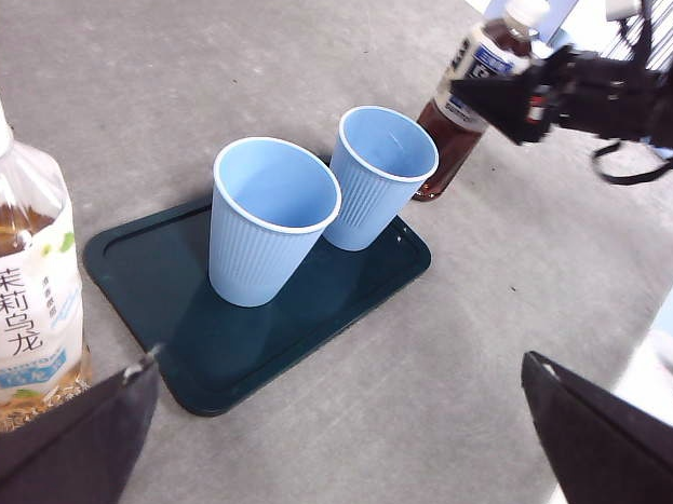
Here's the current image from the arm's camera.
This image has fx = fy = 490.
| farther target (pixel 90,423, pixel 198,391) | pixel 198,391 |
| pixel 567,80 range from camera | 14.6 inches |
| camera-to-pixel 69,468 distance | 3.5 inches |
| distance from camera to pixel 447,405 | 15.3 inches |
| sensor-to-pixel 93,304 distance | 13.5 inches |
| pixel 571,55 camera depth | 14.5 inches |
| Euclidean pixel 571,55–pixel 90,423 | 15.6 inches |
